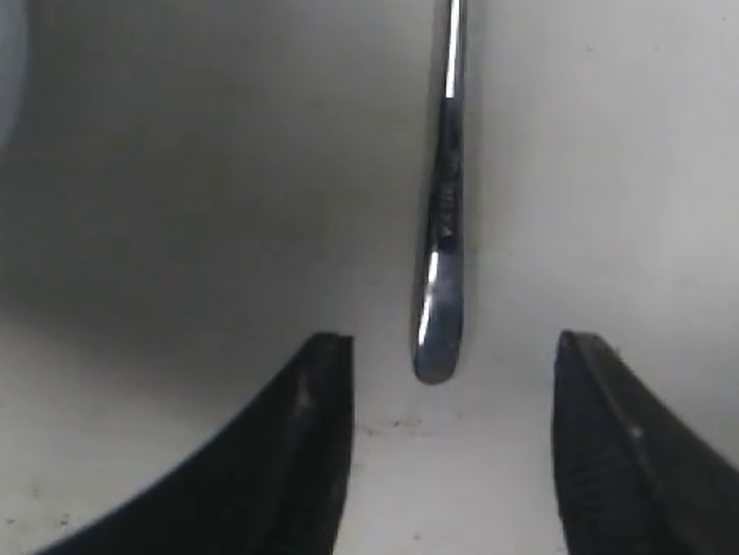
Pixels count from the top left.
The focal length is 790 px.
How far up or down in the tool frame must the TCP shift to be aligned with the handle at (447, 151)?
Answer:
up by 2.2 cm
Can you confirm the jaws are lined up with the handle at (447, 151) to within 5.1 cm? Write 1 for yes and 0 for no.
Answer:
1
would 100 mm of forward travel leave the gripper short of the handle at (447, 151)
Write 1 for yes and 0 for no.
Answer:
0
